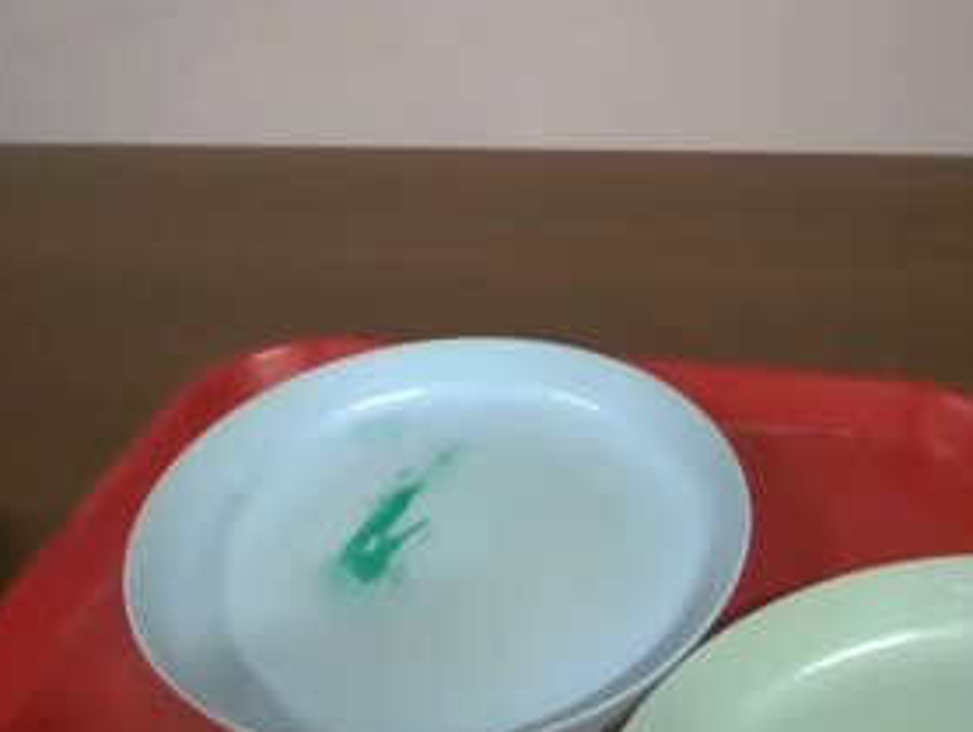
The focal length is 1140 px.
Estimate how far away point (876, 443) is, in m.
0.386
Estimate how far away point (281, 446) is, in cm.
40.4
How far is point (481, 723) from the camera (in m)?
0.299
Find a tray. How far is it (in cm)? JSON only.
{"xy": [901, 474], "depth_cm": 37.1}
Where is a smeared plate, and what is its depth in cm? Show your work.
Location: (435, 544)
Edge pixels: (127, 558), (743, 558)
Apparent span = 743 - 127 = 616 px
Real span ≈ 18.4 cm
Depth = focal length × real span / apparent span = 1140 × 18.4 / 616 = 34.1 cm
